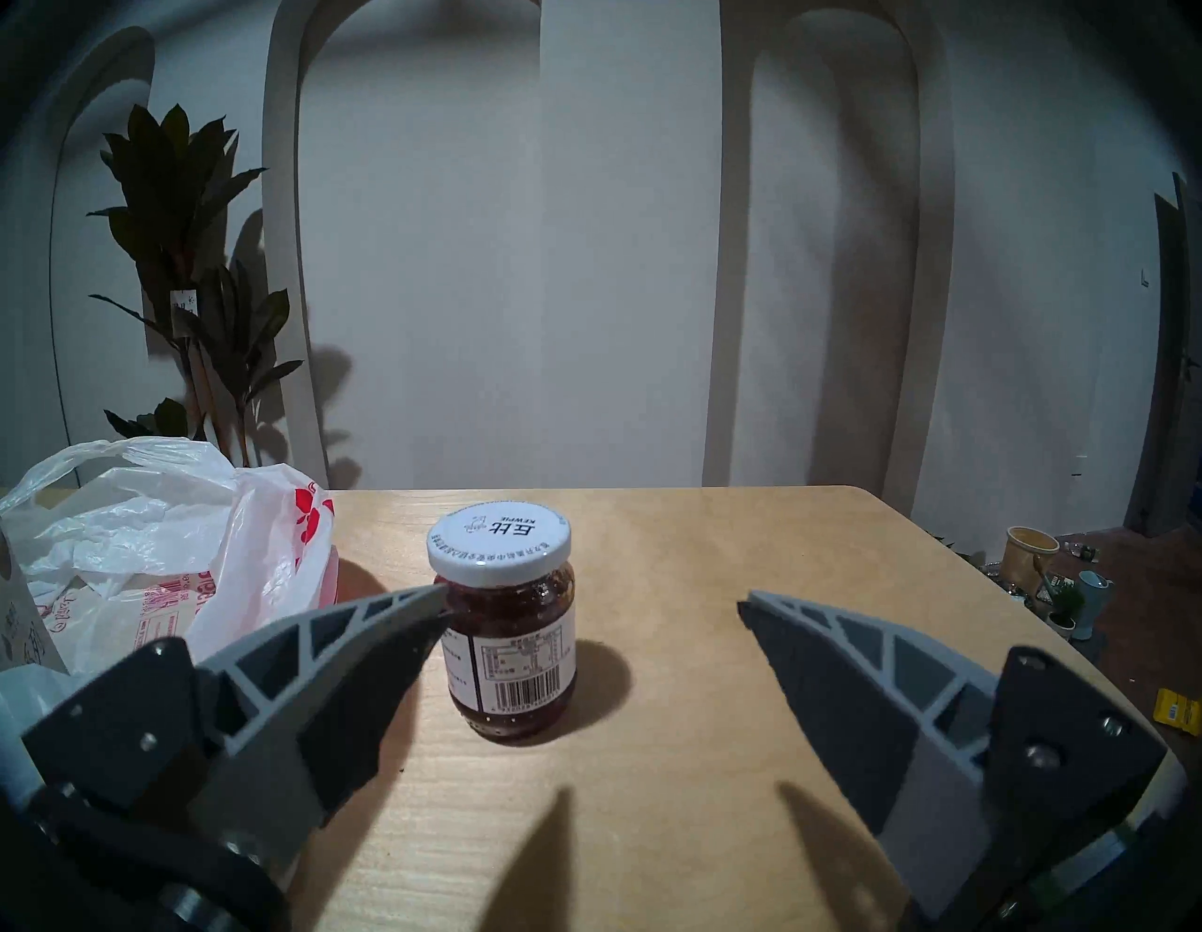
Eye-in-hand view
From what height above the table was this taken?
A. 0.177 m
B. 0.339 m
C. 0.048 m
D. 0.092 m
A
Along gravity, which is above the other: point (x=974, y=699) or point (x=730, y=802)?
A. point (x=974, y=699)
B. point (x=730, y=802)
A
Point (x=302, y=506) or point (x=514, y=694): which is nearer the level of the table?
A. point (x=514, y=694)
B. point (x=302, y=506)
A
